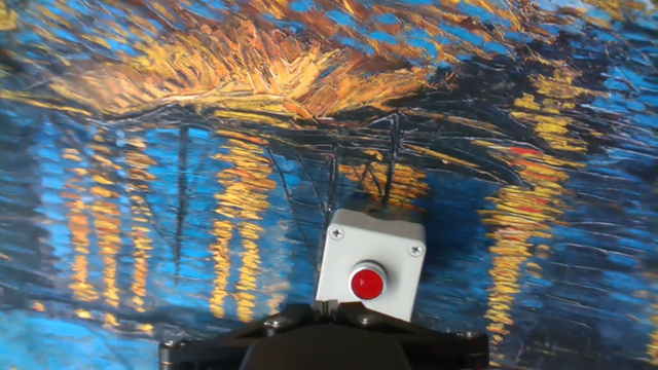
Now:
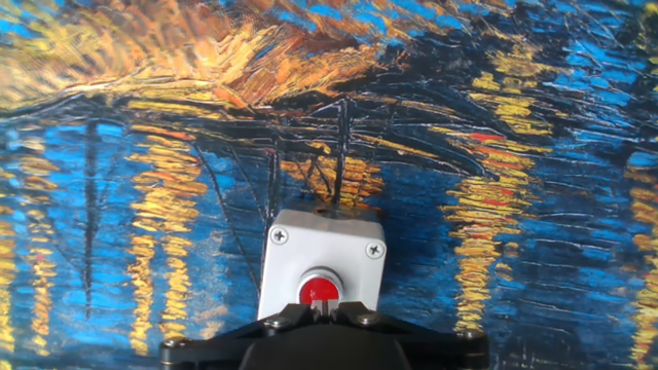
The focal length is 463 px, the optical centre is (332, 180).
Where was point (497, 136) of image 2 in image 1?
[534, 150]
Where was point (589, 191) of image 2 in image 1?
[619, 204]
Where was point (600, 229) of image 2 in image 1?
[627, 238]
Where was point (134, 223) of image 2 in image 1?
[216, 210]
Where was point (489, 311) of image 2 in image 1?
[518, 303]
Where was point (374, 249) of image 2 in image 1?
[415, 248]
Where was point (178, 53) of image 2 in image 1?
[256, 71]
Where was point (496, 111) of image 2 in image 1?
[535, 128]
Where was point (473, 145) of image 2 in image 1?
[512, 158]
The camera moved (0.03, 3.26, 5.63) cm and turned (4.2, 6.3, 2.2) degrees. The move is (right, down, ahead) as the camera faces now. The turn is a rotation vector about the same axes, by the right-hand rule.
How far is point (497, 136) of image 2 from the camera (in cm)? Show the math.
Same point in image 1: (534, 150)
Lens distortion: small
Corrected for the turn = (534, 150) rotated by (-4.2, -6.3, -2.2) degrees = (475, 178)
Shift in y = 178 - 136 = 42 px
Pixels from centre = 178 - 180 = -2 px
Depth = (focal length × move down - pixels from centre × move ahead) / shift = (463 × 3.26 - (-2) × 5.63) / 42 = (1509.38 - (-11.26)) / 42 = 1520.64 / 42 = 36.2 cm
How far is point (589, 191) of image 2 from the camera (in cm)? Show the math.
Same point in image 1: (619, 204)
Lens distortion: small
Corrected for the turn = (619, 204) rotated by (-4.2, -6.3, -2.2) degrees = (555, 226)
Shift in y = 226 - 191 = 35 px
Pixels from centre = 226 - 180 = 46 px
Depth = (focal length × move down - pixels from centre × move ahead) / shift = (463 × 3.26 - 46 × 5.63) / 35 = (1509.38 - 258.98) / 35 = 1250.4 / 35 = 35.7 cm
